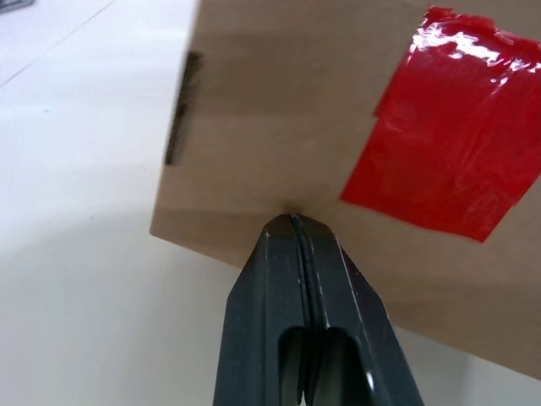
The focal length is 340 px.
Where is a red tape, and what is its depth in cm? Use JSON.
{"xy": [450, 158], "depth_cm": 8.2}
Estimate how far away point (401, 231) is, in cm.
9.2
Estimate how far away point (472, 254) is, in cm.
9.1
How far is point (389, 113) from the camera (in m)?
0.08
